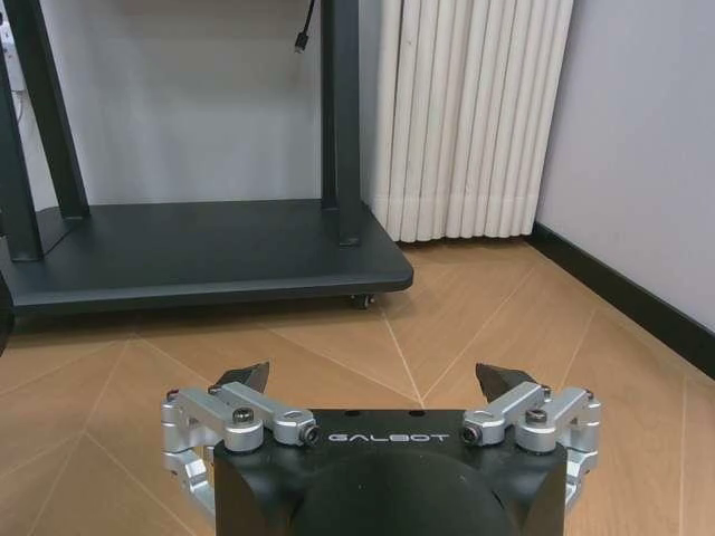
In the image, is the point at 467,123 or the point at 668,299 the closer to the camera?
the point at 668,299

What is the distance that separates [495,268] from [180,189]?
28.61 inches

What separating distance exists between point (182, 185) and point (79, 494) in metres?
0.722

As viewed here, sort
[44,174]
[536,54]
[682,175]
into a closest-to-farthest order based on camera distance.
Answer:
[682,175] < [536,54] < [44,174]

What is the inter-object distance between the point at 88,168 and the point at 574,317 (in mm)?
1035

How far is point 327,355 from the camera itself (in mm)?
638

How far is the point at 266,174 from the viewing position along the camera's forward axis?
102.4 centimetres

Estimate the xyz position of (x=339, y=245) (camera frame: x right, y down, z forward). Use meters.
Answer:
(-0.024, -0.046, 0.784)

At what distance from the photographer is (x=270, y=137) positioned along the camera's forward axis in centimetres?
99.0

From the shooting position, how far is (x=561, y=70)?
0.901m

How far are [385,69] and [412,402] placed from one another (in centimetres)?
61.6

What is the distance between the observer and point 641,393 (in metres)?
0.587

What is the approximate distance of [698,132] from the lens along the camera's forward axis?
631 mm

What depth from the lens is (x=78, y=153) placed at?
36.90 inches

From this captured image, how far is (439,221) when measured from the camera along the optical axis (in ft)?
3.190

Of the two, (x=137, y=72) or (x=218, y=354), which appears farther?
(x=137, y=72)

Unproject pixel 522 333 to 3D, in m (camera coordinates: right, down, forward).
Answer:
(0.276, 0.101, 0.710)

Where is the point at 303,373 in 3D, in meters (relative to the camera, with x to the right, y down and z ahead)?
(-0.067, 0.141, 0.599)

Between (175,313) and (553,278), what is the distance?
2.390 ft

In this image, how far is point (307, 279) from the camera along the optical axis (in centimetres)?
66.7

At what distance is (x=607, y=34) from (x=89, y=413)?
101.2cm

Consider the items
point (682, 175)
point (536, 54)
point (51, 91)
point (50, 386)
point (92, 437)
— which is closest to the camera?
point (92, 437)
